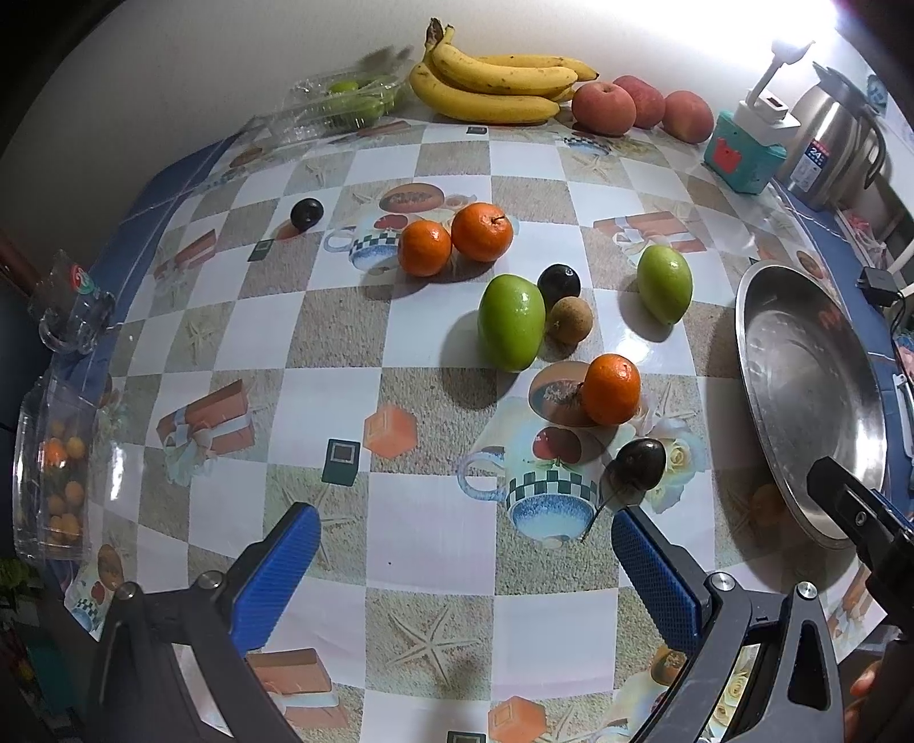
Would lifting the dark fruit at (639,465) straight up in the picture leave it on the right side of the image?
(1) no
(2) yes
(2) yes
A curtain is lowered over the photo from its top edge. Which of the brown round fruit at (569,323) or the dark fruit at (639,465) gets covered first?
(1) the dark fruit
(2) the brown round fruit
(2) the brown round fruit
